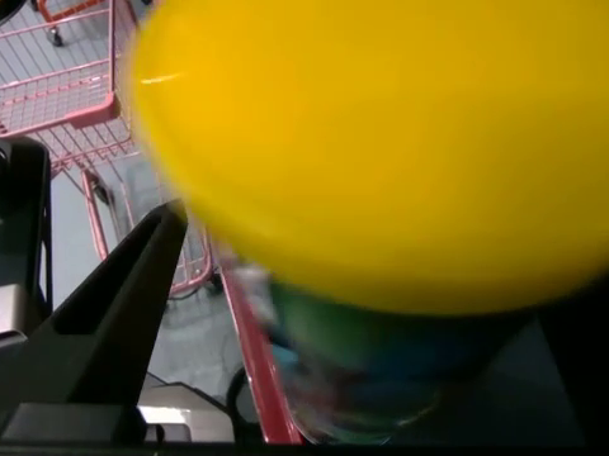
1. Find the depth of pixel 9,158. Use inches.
18.7 inches.
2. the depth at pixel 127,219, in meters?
1.380 meters or so.
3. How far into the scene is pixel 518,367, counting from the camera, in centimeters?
The camera is 22.3 centimeters from pixel 518,367.
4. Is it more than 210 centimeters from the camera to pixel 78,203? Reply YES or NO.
NO
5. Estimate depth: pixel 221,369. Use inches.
44.3 inches, roughly.
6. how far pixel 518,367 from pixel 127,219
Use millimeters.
It comes to 1354 millimeters.
